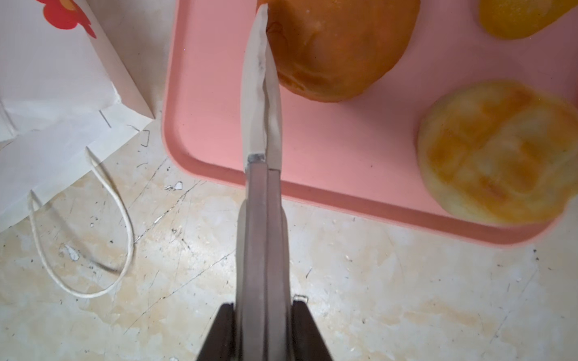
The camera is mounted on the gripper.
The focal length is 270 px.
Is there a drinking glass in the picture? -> No, there is no drinking glass in view.
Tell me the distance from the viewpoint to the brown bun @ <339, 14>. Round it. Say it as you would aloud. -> thirteen centimetres
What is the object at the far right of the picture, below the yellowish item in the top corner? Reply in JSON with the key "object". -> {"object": "pale round bun with browned patches"}
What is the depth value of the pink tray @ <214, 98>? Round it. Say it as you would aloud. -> twenty centimetres
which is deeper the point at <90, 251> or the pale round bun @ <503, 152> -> the point at <90, 251>
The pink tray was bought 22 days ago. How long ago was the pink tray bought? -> The pink tray was bought 22 days ago.
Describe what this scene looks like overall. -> A gripper reaches in from the bottom over a pink tray holding bread-like items. The tray sits on a pale, marbled surface. On the left is a white paper item with a red flower design and a white cord loop.
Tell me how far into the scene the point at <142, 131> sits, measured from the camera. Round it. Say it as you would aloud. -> twenty-one centimetres
